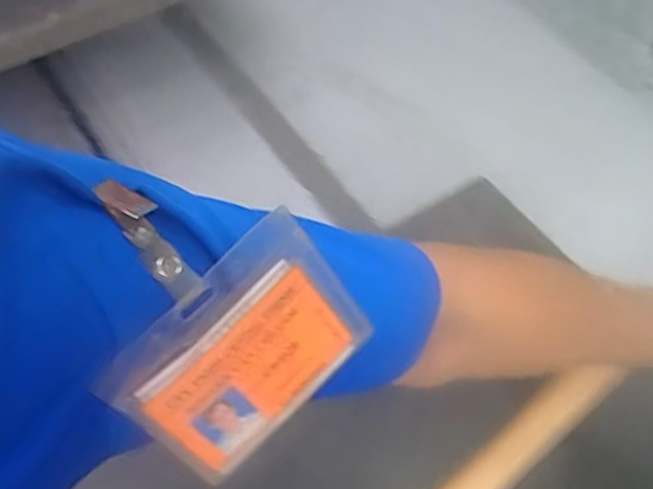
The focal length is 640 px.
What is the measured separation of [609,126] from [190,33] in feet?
4.195

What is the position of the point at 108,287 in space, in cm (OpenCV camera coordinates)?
(-7.7, 1.5, 22.3)

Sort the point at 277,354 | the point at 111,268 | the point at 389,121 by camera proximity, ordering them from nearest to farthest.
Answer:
1. the point at 111,268
2. the point at 277,354
3. the point at 389,121

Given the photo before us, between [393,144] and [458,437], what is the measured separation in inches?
45.26

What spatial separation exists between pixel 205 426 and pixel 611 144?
6.324 ft

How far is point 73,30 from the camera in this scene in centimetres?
139.6

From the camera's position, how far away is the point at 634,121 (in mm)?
1881

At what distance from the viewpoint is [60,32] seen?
1.383m

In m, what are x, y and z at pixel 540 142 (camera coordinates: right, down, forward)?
(0.651, -0.311, 1.952)

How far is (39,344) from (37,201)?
1.86 inches

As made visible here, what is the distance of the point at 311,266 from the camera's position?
268 mm

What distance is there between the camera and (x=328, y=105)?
6.187 ft

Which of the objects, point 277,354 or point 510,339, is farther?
point 510,339

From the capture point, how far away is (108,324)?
0.223 meters

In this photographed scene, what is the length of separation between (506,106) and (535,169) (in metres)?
0.210

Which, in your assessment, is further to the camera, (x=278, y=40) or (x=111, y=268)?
(x=278, y=40)

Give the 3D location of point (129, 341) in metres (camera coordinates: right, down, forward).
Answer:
(-0.072, 0.036, 0.232)

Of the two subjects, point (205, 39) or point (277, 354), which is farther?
point (205, 39)

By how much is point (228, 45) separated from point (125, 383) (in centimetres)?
179.7

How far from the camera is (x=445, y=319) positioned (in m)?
0.359

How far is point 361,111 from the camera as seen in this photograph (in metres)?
1.872

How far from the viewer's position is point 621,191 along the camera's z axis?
1.913 m

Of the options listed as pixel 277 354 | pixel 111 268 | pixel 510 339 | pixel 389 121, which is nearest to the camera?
pixel 111 268
